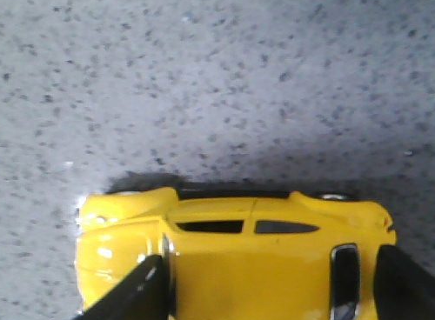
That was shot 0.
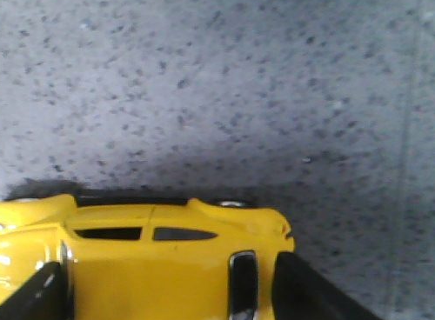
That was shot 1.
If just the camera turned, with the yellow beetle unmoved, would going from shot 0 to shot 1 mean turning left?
no
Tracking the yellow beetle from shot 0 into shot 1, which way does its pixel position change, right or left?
left
